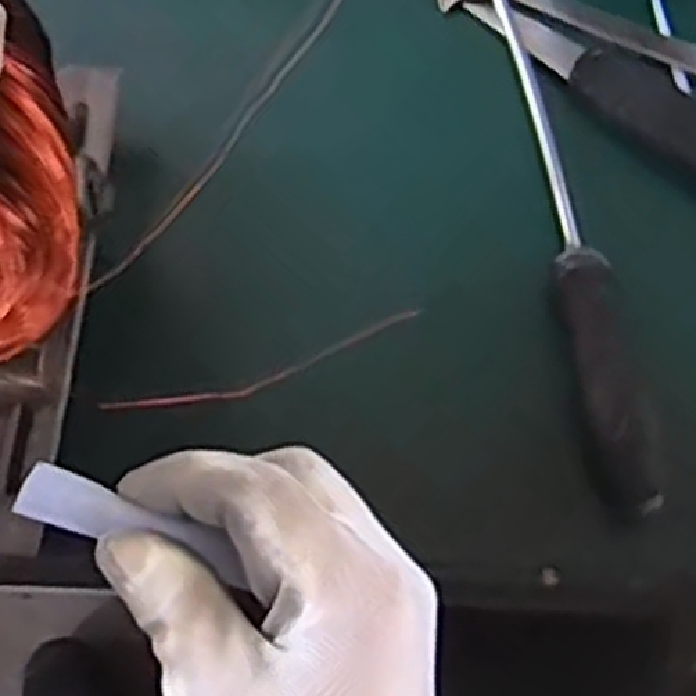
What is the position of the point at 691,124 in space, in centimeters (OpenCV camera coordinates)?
(14.2, -9.3, 44.0)

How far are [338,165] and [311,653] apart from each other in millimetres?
259

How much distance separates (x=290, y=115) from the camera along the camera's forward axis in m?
0.48

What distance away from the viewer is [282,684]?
269mm

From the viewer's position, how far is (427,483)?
0.42m

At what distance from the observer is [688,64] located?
0.46 m

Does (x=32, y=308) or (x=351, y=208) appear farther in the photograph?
(x=351, y=208)

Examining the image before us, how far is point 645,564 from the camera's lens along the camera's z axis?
0.38 metres

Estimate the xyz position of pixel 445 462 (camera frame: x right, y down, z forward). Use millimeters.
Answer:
(39, 45, 421)

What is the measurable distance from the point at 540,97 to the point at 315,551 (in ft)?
0.81

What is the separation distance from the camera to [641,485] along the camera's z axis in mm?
368

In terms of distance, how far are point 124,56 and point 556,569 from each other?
0.946 feet

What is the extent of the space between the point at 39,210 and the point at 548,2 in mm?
243

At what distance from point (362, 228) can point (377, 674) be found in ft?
0.79

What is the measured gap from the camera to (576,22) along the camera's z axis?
18.55 inches

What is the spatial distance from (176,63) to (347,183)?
0.296 ft

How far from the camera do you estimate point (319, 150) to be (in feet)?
1.58

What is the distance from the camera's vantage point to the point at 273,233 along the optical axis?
0.47 meters

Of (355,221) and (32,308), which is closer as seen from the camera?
(32,308)

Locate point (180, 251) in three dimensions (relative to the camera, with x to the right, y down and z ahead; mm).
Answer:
(-70, -41, 478)
